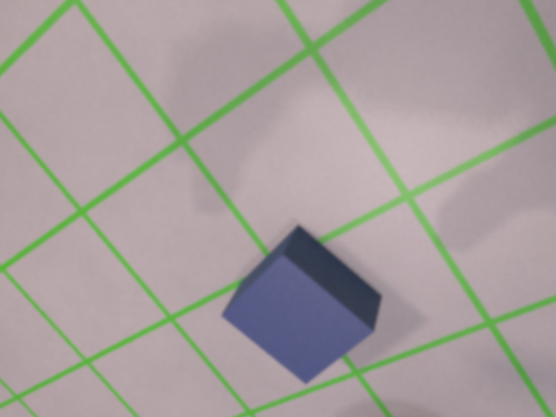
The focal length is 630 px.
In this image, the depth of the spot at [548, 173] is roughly 194 mm.
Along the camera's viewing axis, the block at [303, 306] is 212 mm out.
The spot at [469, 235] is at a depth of 209 mm.
